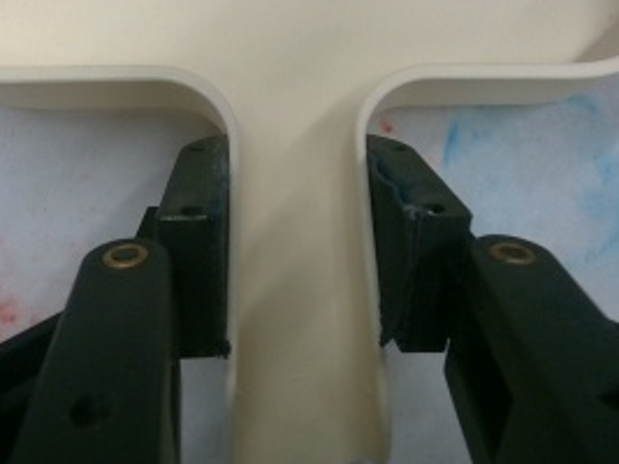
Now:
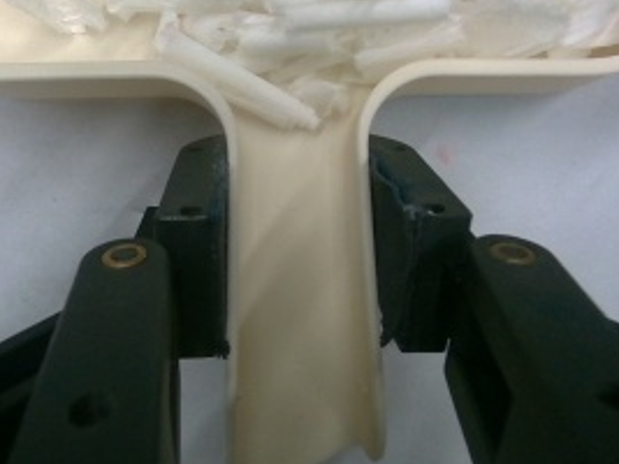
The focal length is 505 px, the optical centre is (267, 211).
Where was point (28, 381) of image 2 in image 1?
on the gripper
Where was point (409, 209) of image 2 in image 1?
on the gripper
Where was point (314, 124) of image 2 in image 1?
moved
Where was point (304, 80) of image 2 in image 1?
moved
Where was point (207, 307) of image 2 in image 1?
on the gripper
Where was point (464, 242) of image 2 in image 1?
on the gripper
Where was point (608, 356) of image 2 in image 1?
on the gripper
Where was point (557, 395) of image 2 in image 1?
on the gripper
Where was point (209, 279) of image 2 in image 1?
on the gripper
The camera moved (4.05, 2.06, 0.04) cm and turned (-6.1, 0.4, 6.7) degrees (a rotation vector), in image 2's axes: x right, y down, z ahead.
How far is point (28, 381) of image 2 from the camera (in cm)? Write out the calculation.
Match in image 1: it moves with the camera, so can't triangulate
Depth by eye ≈ 6.2 cm
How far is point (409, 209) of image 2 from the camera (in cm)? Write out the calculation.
Match in image 1: it moves with the camera, so can't triangulate
Depth by eye ≈ 7.3 cm
